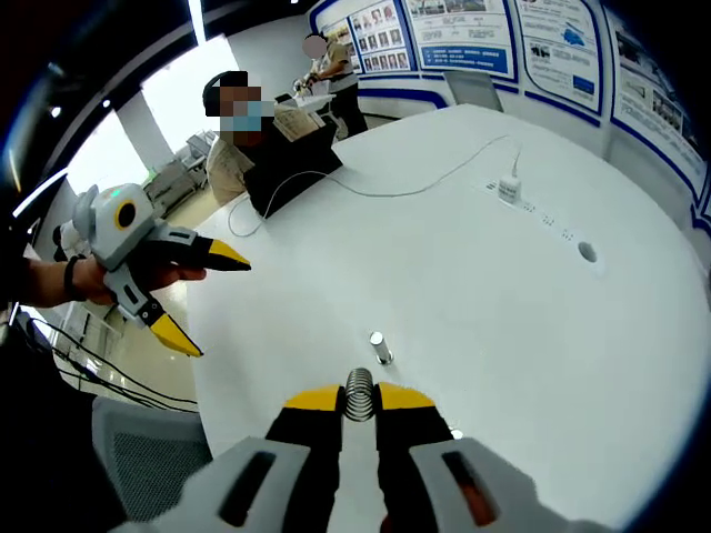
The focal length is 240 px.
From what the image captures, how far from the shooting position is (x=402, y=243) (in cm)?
32.3

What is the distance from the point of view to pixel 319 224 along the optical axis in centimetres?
39.5

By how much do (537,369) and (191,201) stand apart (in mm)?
4323

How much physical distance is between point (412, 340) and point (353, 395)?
14.7 cm

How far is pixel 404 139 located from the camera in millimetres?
559

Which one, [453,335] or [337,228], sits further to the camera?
[337,228]

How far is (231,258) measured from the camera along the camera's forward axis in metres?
0.206

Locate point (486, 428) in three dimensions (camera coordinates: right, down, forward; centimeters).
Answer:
(11.8, 14.4, 16.1)

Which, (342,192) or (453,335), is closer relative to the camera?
(453,335)

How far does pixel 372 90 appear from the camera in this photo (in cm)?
265.9

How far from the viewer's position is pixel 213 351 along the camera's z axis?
0.928 feet

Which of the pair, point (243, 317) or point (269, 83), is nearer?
point (243, 317)

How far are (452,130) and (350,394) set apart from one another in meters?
0.718

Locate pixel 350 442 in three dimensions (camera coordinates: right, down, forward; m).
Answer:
(-0.009, 0.162, 0.184)

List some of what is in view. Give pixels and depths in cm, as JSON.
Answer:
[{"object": "spring", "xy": [358, 392], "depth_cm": 10.7}]

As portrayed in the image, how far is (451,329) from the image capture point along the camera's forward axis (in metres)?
0.234

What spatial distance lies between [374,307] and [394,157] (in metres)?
0.392

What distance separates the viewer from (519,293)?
23.4cm
